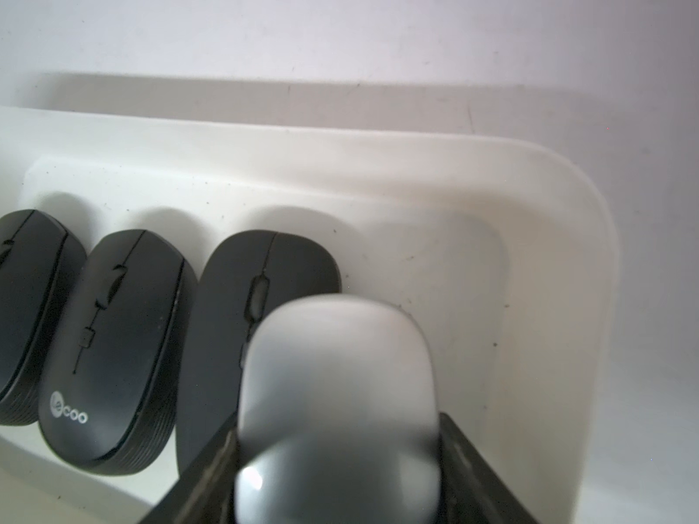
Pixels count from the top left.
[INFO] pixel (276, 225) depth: 12.7 cm.
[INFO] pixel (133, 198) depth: 14.0 cm.
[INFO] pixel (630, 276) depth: 10.5 cm.
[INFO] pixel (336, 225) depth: 12.2 cm.
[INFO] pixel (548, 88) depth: 11.0 cm.
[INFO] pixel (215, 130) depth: 10.3 cm.
